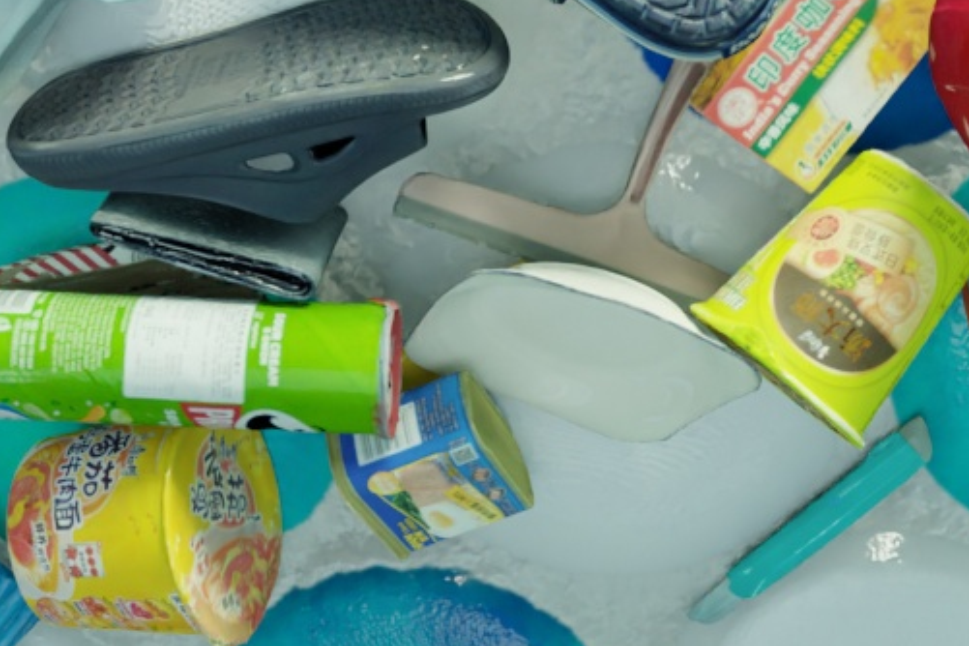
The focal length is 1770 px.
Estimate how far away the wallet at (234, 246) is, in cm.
92.7
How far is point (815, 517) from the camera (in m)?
1.01
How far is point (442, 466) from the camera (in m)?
0.95
